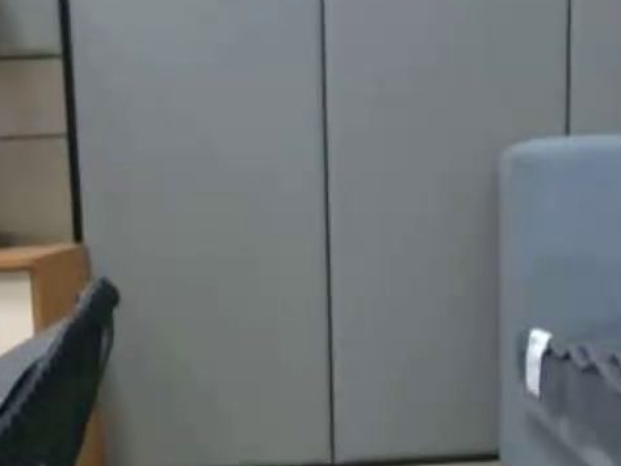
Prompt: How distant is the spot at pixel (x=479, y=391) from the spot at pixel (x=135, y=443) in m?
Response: 0.80

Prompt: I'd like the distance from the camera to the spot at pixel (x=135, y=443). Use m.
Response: 1.47

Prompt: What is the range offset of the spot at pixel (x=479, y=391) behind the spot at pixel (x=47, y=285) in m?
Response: 0.26

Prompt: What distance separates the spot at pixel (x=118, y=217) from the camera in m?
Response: 1.44

